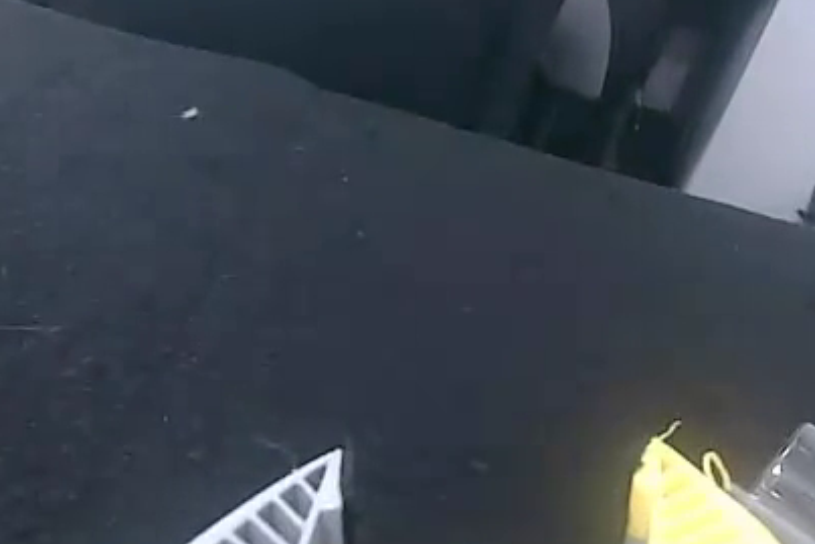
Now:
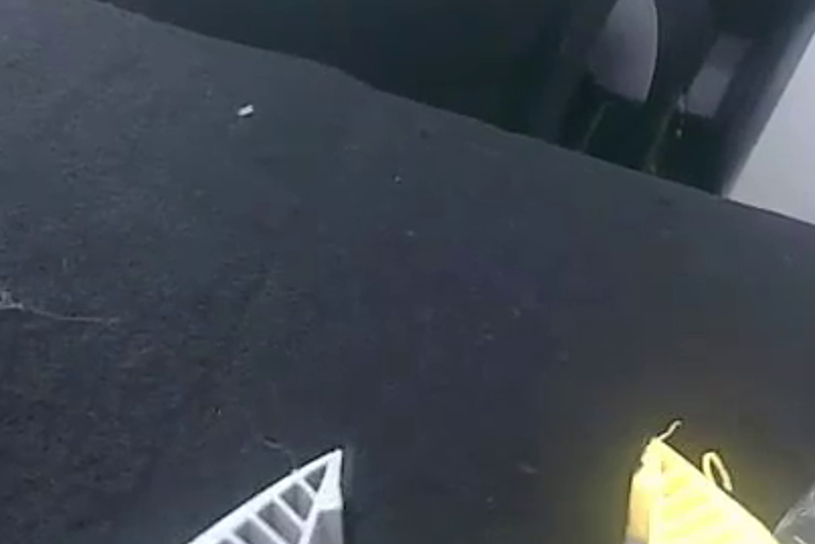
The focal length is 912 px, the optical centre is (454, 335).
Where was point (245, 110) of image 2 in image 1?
[189, 113]
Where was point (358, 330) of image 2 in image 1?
[308, 331]
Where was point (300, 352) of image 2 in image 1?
[248, 355]
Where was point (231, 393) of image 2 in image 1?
[178, 398]
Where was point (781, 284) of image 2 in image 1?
[731, 273]
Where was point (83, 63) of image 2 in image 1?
[22, 68]
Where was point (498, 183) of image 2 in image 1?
[448, 180]
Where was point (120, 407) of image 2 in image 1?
[62, 416]
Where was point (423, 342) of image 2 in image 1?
[374, 341]
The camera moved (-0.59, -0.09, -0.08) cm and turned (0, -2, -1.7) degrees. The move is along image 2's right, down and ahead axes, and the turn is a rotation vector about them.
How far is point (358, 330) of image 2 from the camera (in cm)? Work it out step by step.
Match in image 1: (308, 331)
Lens distortion: small
With the camera's turn undone = (308, 331) rotated by (0, 2, 1.7) degrees = (341, 327)
Disparity in x = 341 - 358 = -17 px
Pixels from centre = 341 - 454 = -113 px
Depth = (focal length × move right - pixels from centre × move ahead) / disparity = (912 × (-0.59) - (-113) × (-0.08)) / (-17) = (-538.08 - 9.04) / (-17) = -547.12 / (-17) = 32.2 cm
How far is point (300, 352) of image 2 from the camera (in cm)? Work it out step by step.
Match in image 1: (248, 355)
Lens distortion: small
With the camera's turn undone = (248, 355) rotated by (0, 2, 1.7) degrees = (281, 349)
Disparity in x = 281 - 300 = -19 px
Pixels from centre = 281 - 454 = -173 px
Depth = (focal length × move right - pixels from centre × move ahead) / disparity = (912 × (-0.59) - (-173) × (-0.08)) / (-19) = (-538.08 - 13.84) / (-19) = -551.92 / (-19) = 29.0 cm
